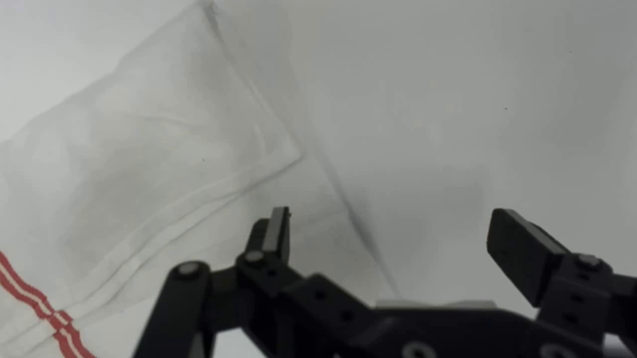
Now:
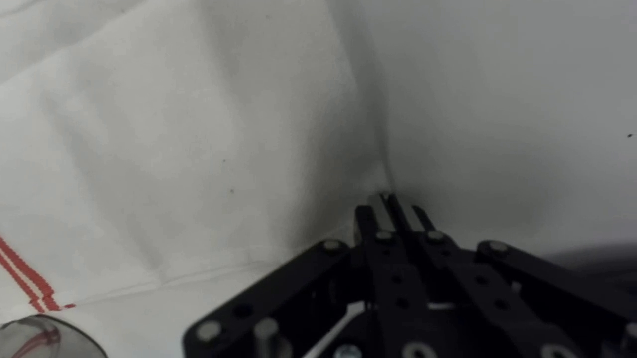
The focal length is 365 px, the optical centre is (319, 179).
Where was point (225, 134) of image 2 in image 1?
hidden
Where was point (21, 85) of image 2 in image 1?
hidden
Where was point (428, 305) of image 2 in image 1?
on the gripper
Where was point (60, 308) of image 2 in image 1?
out of view
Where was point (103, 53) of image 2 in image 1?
hidden
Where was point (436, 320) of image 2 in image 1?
on the gripper
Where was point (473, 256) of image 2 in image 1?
on the gripper
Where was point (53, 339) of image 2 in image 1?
out of view
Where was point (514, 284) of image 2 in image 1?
on the gripper
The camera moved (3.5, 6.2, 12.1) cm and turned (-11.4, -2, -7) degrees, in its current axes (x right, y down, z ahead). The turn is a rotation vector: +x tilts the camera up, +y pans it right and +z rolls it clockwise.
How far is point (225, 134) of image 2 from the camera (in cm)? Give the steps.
In image 1: hidden, so can't triangulate
Estimated depth ≈ 16.7 cm
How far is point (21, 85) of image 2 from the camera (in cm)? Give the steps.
In image 1: hidden, so can't triangulate
Estimated depth ≈ 17.2 cm
